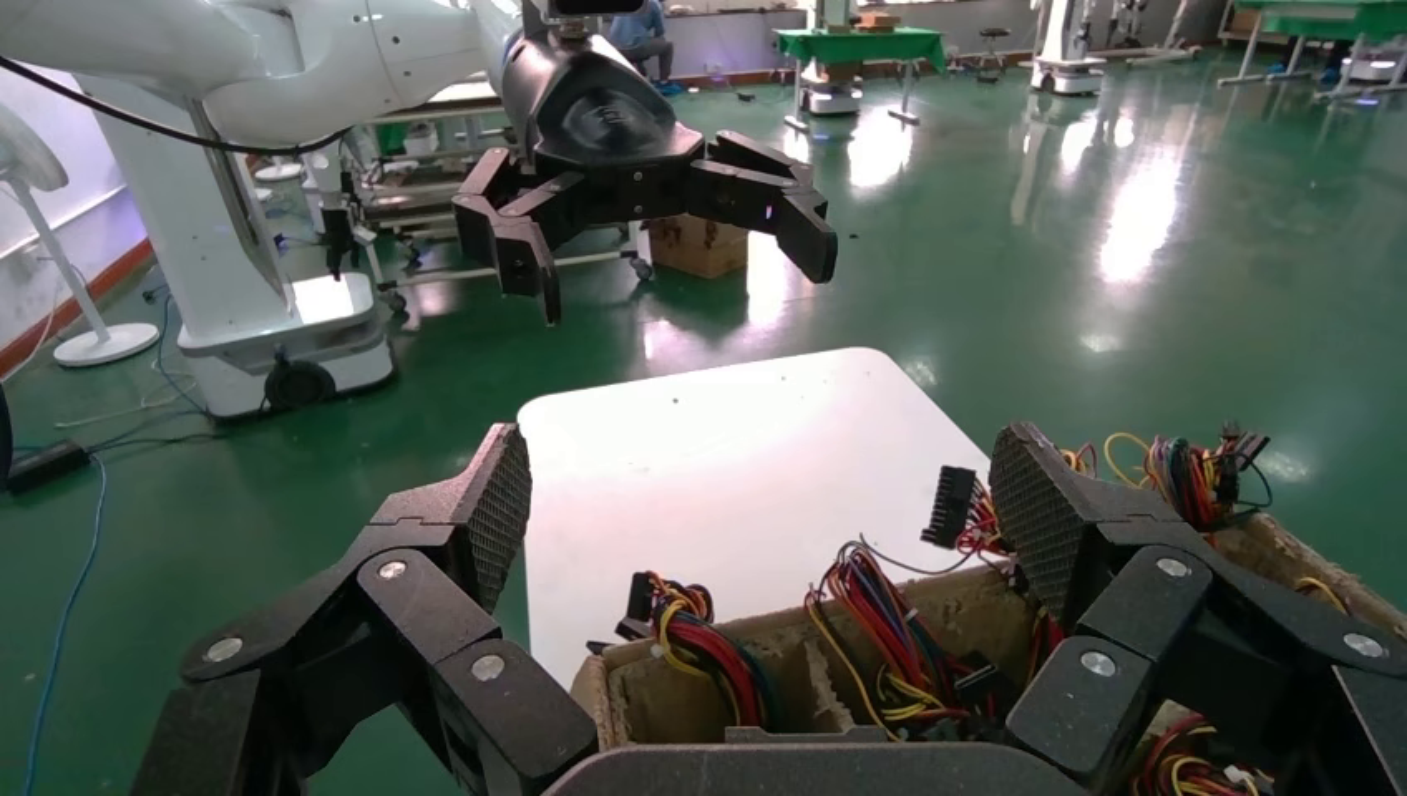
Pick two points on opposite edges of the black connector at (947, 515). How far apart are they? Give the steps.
True size ≈ 4.7 cm
Edge pixels: (939, 544), (963, 468)
Apparent size = √((963 - 939)² + (544 - 468)²) = 80 px
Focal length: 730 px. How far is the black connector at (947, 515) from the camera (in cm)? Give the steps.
Depth = focal length · true size / apparent size = 730 · 4.7 / 80 = 42.9 cm
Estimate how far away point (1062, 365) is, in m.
2.294
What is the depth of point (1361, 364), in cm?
221.7
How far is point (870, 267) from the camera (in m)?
3.006
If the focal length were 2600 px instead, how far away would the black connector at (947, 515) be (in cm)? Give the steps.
Depth = focal length · true size / apparent size = 2600 · 4.7 / 80 = 152.8 cm
